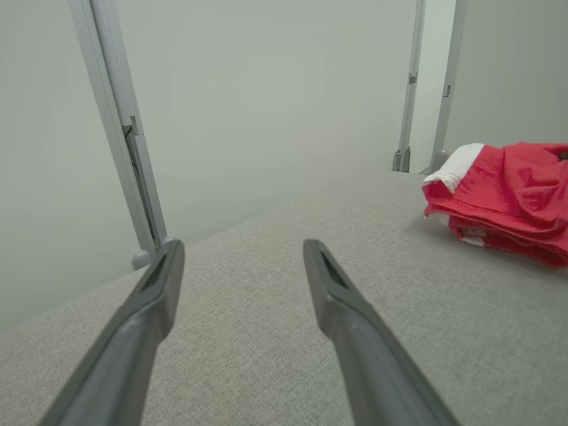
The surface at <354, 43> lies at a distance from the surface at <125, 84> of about 65.9 cm.
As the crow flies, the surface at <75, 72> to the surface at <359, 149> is 85.2 cm.
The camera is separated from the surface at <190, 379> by 19.0 cm.
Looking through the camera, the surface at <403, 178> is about 56.3 cm away.
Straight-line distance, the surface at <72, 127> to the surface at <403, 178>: 57.3 cm.
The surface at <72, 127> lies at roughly 45.7 cm from the camera.
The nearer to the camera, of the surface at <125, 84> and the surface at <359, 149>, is the surface at <125, 84>.
